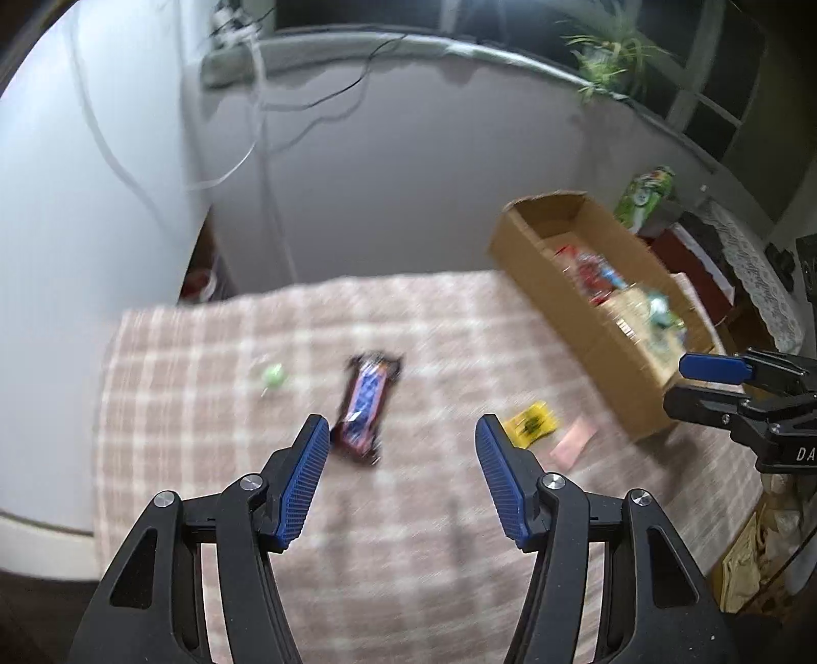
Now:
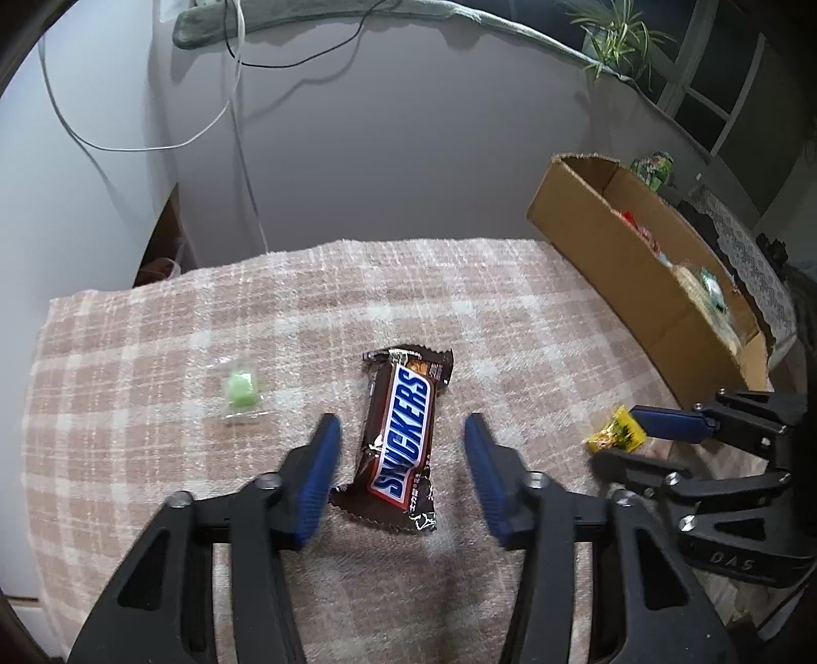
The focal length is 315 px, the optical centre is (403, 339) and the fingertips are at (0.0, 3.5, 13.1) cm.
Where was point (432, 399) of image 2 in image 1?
[383, 388]
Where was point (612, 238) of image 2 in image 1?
[546, 274]
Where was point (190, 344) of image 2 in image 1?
[240, 347]
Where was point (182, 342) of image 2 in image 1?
[234, 346]
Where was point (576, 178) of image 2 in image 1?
[518, 224]
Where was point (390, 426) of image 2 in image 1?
[355, 400]
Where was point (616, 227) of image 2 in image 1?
[547, 265]
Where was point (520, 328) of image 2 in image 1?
[461, 342]
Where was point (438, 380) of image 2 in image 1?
[392, 375]
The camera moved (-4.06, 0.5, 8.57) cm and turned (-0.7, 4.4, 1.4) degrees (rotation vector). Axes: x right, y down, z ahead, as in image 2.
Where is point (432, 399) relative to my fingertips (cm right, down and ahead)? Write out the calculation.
In image 1: (383, 388)
Lens distortion: small
Without the rotation = (383, 388) rotated by (0.7, -4.4, -1.4) degrees = (360, 385)
Disparity in x = 360 - 432 = -72 px
Pixels from centre = 360 - 403 = -43 px
Depth = (focal length × move right - pixels from centre × move ahead) / disparity = (315 × (-4.06) - (-43) × 8.57) / (-72) = (-1278.9 - (-368.51)) / (-72) = -910.39 / (-72) = 12.6 cm
Right of the camera = (x - centre x) × depth / focal length = (432 - 403) × 12.6 / 315 = 1.2 cm
Down from the camera = (y - centre y) × depth / focal length = (399 - 339) × 12.6 / 315 = 2.4 cm
Offset = (right, down, depth) - fingertips = (1.2, 2.4, 12.6) - (0.0, 3.5, 13.1) = (1.2, -1.1, -0.5) cm
Is that point where the fingertips would close? maybe
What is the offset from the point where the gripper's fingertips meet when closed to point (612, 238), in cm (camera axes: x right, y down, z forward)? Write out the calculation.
In image 1: (546, 274)
Lens distortion: too large to triangulate
Depth by eye ≈ 17.5 cm
Right of the camera ≈ 14.6 cm
Down from the camera ≈ -7.0 cm
Offset = (right, down, depth) - fingertips = (14.6, -7.0, 17.5) - (0.0, 3.5, 13.1) = (14.6, -10.5, 4.4) cm
Is that point where the fingertips would close? no
